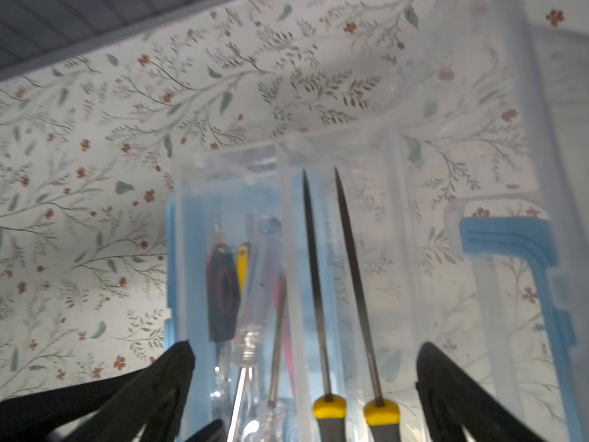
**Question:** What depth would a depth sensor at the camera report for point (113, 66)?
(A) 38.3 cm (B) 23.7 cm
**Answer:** A

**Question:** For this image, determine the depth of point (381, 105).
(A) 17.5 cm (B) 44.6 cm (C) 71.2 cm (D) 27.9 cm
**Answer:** D

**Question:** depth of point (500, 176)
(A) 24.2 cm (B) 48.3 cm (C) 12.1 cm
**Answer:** A

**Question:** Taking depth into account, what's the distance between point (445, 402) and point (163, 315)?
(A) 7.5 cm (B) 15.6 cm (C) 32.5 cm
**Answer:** C

